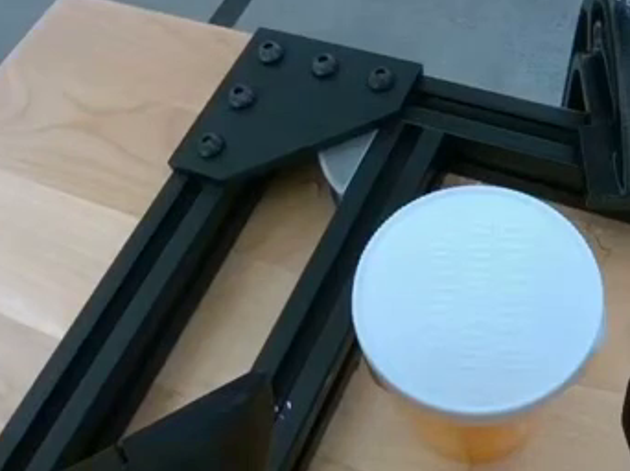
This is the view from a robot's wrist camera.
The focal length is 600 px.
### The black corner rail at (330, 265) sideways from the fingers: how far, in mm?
28 left

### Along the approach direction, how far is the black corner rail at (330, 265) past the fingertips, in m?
0.065

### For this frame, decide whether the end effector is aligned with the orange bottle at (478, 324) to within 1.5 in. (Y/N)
Y

